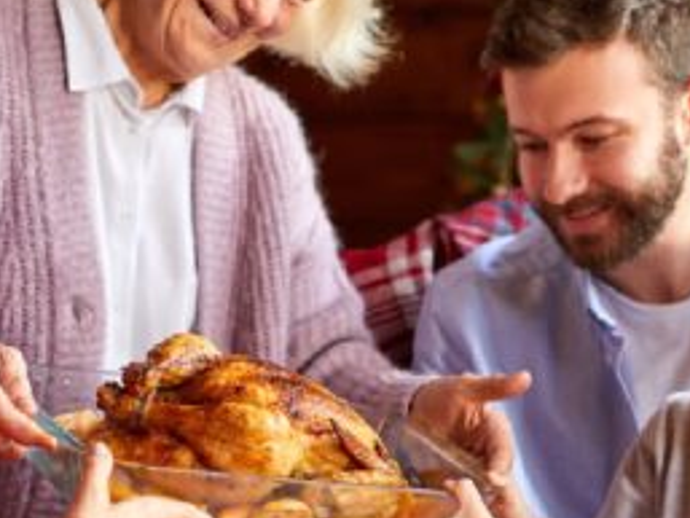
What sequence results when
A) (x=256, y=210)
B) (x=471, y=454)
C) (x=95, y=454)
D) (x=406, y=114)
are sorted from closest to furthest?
1. (x=95, y=454)
2. (x=471, y=454)
3. (x=256, y=210)
4. (x=406, y=114)

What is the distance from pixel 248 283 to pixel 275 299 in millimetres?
35

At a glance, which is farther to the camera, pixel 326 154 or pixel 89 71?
pixel 326 154

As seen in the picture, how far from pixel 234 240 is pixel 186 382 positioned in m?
0.61

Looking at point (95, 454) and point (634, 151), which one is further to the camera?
point (634, 151)

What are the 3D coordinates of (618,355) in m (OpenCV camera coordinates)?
(0.30, 0.10, 2.21)

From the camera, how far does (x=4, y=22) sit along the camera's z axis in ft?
7.12

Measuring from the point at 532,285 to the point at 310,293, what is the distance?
254 millimetres

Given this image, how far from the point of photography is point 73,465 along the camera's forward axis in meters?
1.59

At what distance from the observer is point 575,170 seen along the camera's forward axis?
2.19m

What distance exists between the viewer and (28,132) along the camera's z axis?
2147 mm

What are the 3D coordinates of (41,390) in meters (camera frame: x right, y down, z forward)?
(-0.28, 0.12, 1.93)

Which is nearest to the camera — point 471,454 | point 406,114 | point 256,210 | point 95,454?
point 95,454

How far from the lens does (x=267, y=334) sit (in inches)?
89.6

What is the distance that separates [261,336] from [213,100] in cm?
27

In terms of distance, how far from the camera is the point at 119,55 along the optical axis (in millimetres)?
2193

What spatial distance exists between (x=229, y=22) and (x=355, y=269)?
0.52 meters

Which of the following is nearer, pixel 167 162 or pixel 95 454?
pixel 95 454

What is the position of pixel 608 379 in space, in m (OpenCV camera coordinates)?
(0.29, 0.13, 2.23)

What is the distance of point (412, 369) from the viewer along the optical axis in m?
2.42

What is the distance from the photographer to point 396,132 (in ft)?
13.5

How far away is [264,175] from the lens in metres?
2.31

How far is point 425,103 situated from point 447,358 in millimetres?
1842
